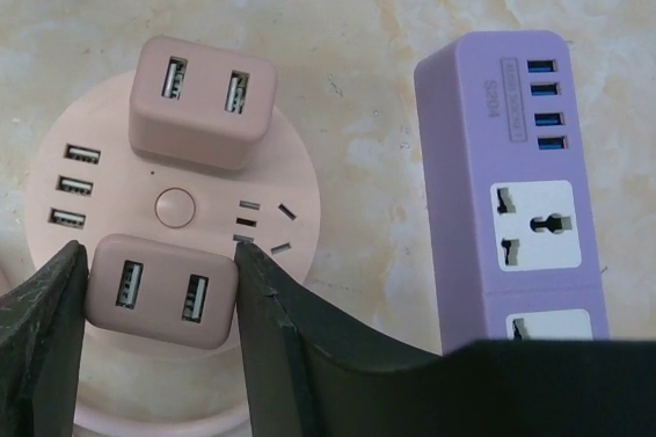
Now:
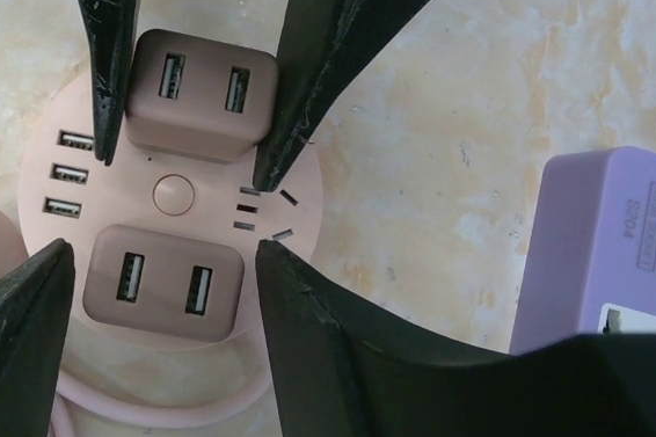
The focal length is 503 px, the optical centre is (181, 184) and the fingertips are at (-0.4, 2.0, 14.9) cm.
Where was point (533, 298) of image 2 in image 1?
[436, 200]
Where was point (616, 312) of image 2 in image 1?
[504, 189]
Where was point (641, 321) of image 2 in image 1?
[529, 189]
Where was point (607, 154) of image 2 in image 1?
[455, 45]
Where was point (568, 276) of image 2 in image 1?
[456, 170]
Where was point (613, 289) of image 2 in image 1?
[496, 168]
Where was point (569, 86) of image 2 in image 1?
out of view
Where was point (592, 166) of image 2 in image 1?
[447, 60]
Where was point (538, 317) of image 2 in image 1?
[444, 217]
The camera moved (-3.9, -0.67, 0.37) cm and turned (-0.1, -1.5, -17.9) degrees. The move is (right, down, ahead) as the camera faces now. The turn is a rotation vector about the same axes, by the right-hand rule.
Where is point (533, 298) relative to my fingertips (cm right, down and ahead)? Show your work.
Match in image 1: (436, 200)
Lens distortion: small
With the camera's turn undone = (436, 200) rotated by (0.1, 1.5, 17.9) degrees = (435, 280)
Disparity in x = 435 - 533 = -98 px
Pixels from centre = 435 - 181 = 254 px
Depth = (focal length * move right - pixels from centre * move ahead) / disparity = (503 * (-3.9) - 254 * 0.37) / (-98) = (-1961.7 - 93.98) / (-98) = -2055.68 / (-98) = 21.0 cm
Right of the camera ≈ 15.0 cm
Down from the camera ≈ 4.8 cm
Offset = (right, down, depth) - fingertips = (15.0, 4.8, 21.0) - (-0.4, 2.0, 14.9) = (15.4, 2.8, 6.1) cm
Between the fingers? no
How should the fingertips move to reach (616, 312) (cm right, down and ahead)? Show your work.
Match in image 1: (504, 189)
Lens distortion: small
With the camera's turn undone = (504, 189) rotated by (0.1, 1.5, 17.9) degrees = (505, 291)
Disparity in x = 505 - 616 = -111 px
Pixels from centre = 505 - 181 = 324 px
Depth = (focal length * move right - pixels from centre * move ahead) / disparity = (503 * (-3.9) - 324 * 0.37) / (-111) = (-1961.7 - 119.88) / (-111) = -2081.58 / (-111) = 18.8 cm
Right of the camera ≈ 16.5 cm
Down from the camera ≈ 4.8 cm
Offset = (right, down, depth) - fingertips = (16.5, 4.8, 18.8) - (-0.4, 2.0, 14.9) = (16.9, 2.8, 3.9) cm
Between the fingers? no
